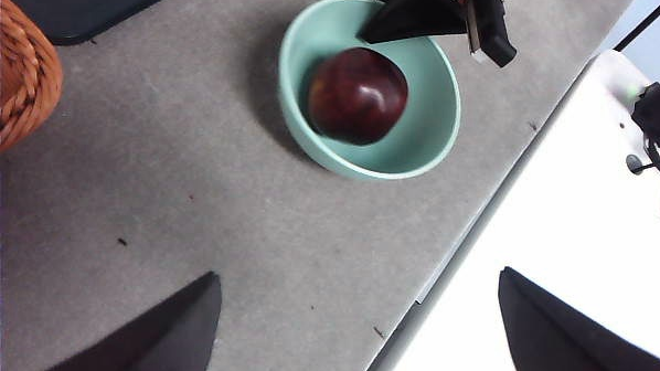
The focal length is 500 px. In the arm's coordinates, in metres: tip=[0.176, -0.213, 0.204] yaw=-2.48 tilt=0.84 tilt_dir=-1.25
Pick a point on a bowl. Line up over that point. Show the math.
Bowl: pixel (327, 27)
Where the gripper would land: (251, 343)
Offset right in the image ≈ 0.027 m
Offset up in the image ≈ 0.194 m
Image right, in the arm's axes = (cos(yaw), sin(yaw)) = (cos(-2.48), sin(-2.48)) = (-0.789, -0.614)
Image up, in the arm's axes = (-sin(yaw), cos(yaw)) = (0.614, -0.789)
Move = offset right * image right + offset up * image up = 0.027 * (-0.789, -0.614) + 0.194 * (0.614, -0.789) = (0.098, -0.170) m
New position = tip + move = (0.176, -0.213) + (0.098, -0.170) = (0.274, -0.383) m
Length of the move = sqrt(0.098^2 + (-0.170)^2) = 0.196 m
Lined up before the move (within 0.02 m)? 0.196 >= 0.02, so no
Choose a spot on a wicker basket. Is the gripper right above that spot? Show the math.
Wicker basket: pixel (30, 67)
Where the gripper would land: (251, 343)
Offset right in the image ≈ -0.117 m
Offset up in the image ≈ 0.108 m
Image right, in the arm's axes = (cos(yaw), sin(yaw)) = (cos(-2.48), sin(-2.48)) = (-0.789, -0.614)
Image up, in the arm's axes = (-sin(yaw), cos(yaw)) = (0.614, -0.789)
Move = offset right * image right + offset up * image up = -0.117 * (-0.789, -0.614) + 0.108 * (0.614, -0.789) = (0.159, -0.013) m
New position = tip + move = (0.176, -0.213) + (0.159, -0.013) = (0.335, -0.226) m
Length of the move = sqrt(0.159^2 + (-0.013)^2) = 0.160 m
Lined up (within 0.02 m)? 0.160 >= 0.02, so no
